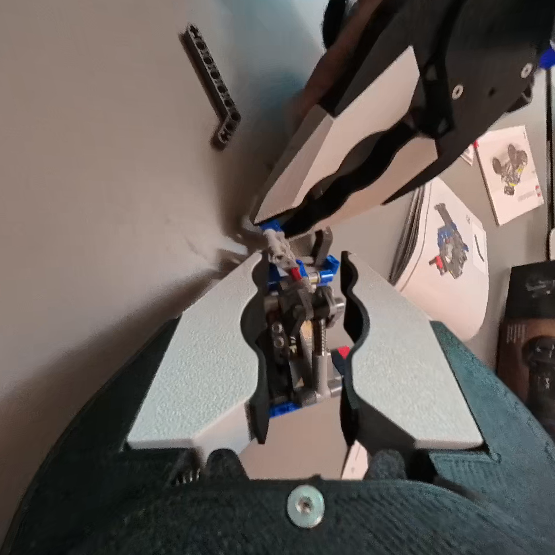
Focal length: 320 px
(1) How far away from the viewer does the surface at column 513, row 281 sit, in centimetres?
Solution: ~32.7 cm
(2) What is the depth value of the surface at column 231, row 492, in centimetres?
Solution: ~5.1 cm
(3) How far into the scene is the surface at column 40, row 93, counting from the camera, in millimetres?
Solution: ~153 mm
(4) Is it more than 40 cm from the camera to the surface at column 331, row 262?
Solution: no
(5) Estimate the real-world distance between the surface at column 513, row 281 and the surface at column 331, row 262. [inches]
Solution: ~10.1 in
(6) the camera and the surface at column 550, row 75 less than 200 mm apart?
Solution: no
